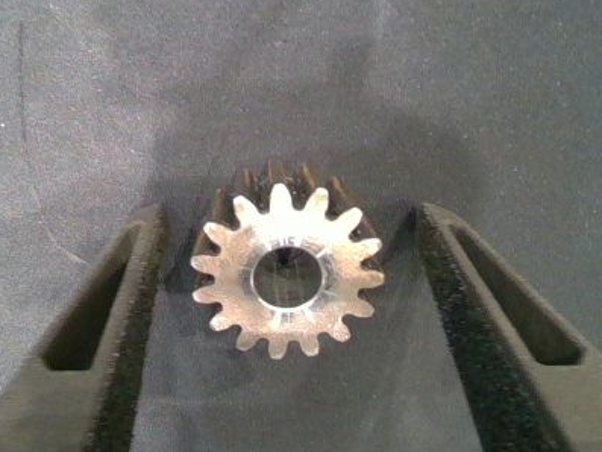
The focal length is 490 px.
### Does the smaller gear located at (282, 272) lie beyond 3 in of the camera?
yes

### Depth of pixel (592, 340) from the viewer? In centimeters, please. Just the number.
14.9

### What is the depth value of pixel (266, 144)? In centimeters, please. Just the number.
12.0

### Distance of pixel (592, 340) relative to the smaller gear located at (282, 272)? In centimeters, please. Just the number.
9.8

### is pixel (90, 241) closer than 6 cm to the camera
no

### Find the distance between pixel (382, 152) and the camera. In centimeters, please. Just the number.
12.3

